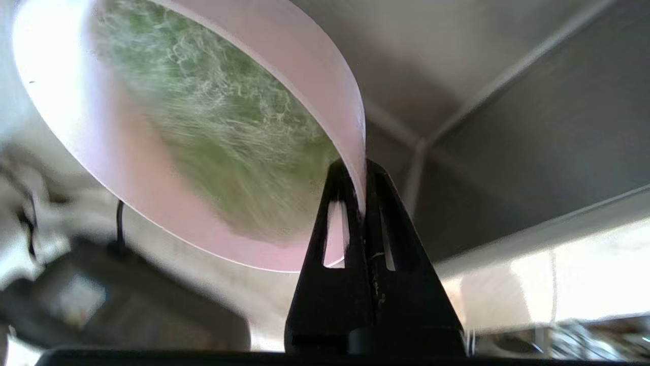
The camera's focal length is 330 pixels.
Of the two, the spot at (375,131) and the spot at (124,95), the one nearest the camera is the spot at (124,95).
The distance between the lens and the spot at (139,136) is 16 cm.
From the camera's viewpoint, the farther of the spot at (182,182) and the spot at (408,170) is the spot at (408,170).
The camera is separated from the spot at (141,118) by 16 cm.
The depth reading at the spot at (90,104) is 14 cm.
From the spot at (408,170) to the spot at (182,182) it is 32 cm.
